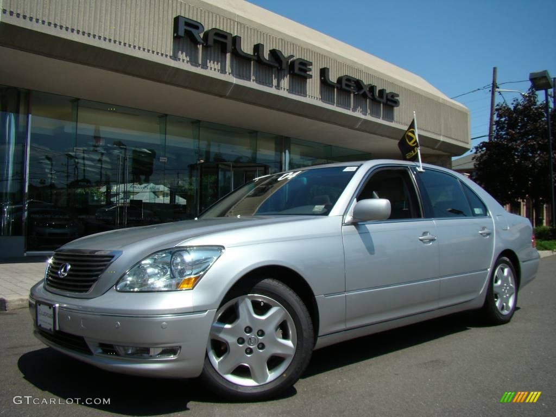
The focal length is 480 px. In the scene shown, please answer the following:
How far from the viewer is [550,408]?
293 centimetres

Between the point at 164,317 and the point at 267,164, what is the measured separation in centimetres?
1320

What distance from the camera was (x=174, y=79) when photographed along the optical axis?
382 inches

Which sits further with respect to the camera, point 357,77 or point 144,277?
point 357,77

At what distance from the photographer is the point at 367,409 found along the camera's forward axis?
2873 mm

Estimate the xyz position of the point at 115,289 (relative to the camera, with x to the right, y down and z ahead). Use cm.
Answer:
(-92, 46, 271)

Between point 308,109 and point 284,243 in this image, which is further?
point 308,109

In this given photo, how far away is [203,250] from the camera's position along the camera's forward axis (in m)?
2.80

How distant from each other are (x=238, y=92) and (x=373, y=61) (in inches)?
320

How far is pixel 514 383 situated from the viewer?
334 centimetres

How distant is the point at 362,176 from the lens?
3.91 metres

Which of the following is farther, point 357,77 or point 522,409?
point 357,77

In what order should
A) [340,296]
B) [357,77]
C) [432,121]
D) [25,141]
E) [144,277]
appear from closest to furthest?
1. [144,277]
2. [340,296]
3. [25,141]
4. [357,77]
5. [432,121]

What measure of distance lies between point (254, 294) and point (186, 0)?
849 centimetres

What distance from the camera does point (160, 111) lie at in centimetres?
1255

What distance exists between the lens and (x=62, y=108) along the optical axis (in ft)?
37.2

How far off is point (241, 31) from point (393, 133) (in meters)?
6.52

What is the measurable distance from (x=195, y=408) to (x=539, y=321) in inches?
166

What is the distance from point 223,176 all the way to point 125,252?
38.9 ft

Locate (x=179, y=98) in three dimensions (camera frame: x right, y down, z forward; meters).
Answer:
(-2.29, -2.57, 11.05)

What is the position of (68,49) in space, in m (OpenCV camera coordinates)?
(-3.64, -2.76, 8.26)

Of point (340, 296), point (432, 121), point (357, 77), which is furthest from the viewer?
point (432, 121)

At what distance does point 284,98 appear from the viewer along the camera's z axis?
11.6m
